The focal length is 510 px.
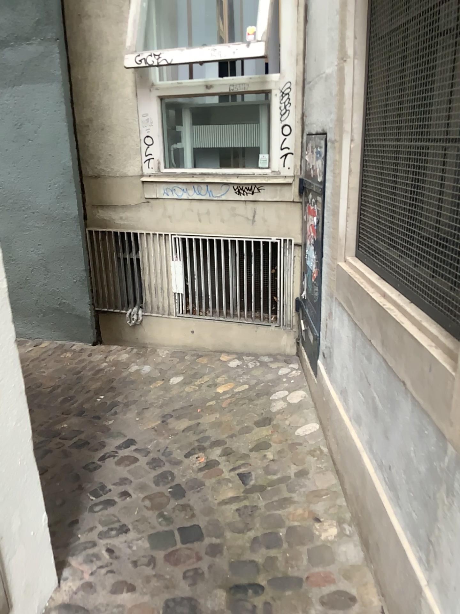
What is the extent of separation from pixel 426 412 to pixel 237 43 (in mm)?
2980

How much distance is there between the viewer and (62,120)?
11.3 feet

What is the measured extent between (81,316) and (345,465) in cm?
250

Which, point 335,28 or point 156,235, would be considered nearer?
point 335,28

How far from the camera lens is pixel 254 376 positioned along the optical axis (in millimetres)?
3197

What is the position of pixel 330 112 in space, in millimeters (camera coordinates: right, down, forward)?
(458, -844, 2293)

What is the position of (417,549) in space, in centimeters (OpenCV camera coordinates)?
(48, 64, 131)

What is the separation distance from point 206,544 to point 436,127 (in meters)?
1.63

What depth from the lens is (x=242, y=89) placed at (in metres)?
2.98

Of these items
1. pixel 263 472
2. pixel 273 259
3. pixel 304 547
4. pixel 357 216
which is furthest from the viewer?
pixel 273 259

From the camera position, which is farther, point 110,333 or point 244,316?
point 110,333

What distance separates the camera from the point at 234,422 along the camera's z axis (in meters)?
2.74

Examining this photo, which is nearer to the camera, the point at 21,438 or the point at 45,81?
the point at 21,438

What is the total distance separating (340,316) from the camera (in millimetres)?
2168

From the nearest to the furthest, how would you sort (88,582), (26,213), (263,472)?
(88,582)
(263,472)
(26,213)

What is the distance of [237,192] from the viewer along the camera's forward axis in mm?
3205

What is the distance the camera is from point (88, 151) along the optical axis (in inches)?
138

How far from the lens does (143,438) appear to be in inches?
104

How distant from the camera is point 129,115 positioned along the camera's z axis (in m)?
3.30

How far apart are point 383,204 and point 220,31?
2309mm

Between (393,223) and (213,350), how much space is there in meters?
2.11

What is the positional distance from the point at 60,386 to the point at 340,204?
2221 millimetres

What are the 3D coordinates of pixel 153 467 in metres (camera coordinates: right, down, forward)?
(-0.36, 0.79, 2.40)
